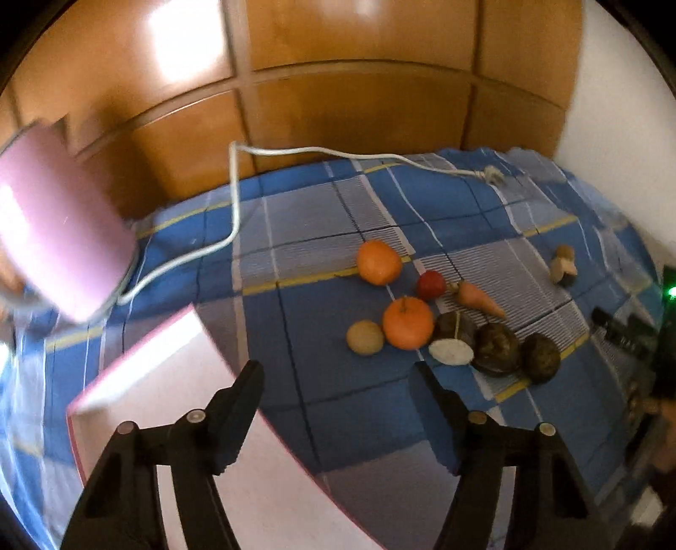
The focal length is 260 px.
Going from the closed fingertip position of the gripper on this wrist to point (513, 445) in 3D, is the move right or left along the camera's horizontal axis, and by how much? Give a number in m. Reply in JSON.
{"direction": "right", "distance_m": 0.058}

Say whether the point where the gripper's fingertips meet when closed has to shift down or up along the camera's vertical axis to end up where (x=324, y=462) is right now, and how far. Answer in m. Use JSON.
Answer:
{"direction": "down", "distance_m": 0.077}

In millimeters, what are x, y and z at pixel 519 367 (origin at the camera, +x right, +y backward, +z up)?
(147, -163, -58)

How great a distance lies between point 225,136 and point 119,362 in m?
0.320

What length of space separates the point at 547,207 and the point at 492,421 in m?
0.371

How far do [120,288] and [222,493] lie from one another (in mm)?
248

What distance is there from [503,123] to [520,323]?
1.510 ft

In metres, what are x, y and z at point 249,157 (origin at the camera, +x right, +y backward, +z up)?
(-0.132, -0.340, 0.208)

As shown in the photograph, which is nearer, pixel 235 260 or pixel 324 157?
pixel 235 260

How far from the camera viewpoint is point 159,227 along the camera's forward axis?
29.5 cm

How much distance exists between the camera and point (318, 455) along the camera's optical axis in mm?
150

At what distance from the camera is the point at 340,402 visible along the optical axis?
0.173 metres

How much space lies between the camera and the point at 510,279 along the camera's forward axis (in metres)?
0.232

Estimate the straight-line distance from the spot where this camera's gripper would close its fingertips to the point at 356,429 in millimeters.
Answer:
67

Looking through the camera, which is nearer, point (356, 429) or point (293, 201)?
point (356, 429)

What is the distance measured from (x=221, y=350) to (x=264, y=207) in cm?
18.8

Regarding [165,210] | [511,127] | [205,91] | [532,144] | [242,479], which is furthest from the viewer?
[532,144]

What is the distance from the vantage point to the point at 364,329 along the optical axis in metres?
0.184

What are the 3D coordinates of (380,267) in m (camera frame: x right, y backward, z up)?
(0.037, -0.212, 0.023)

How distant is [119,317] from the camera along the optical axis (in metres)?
0.212

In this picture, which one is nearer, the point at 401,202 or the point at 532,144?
the point at 401,202

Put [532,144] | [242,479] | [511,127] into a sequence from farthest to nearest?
1. [532,144]
2. [511,127]
3. [242,479]

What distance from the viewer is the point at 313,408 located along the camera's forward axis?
0.556ft

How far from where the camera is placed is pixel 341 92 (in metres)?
0.294

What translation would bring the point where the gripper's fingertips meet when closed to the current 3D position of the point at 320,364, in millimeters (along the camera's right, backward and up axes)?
(-11, -60, -18)

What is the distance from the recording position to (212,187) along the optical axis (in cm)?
35.2

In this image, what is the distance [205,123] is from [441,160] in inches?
14.96
